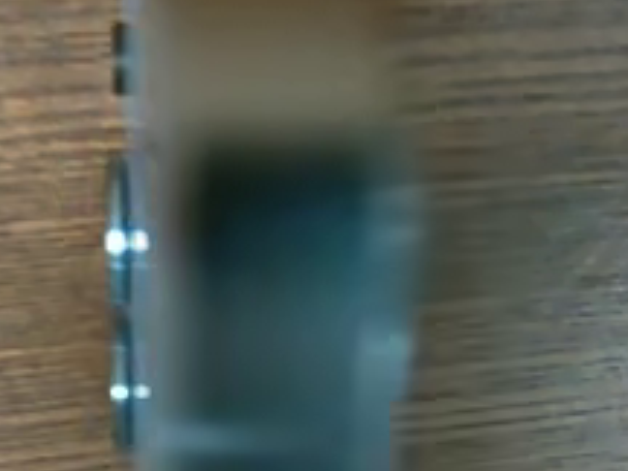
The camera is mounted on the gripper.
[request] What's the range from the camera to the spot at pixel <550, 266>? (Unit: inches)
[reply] 4.6
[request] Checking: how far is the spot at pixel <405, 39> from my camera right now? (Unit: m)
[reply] 0.101
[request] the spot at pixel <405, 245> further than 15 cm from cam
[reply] no
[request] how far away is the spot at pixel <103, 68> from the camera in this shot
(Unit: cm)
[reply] 9.2
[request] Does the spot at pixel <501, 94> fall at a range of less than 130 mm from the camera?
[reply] yes
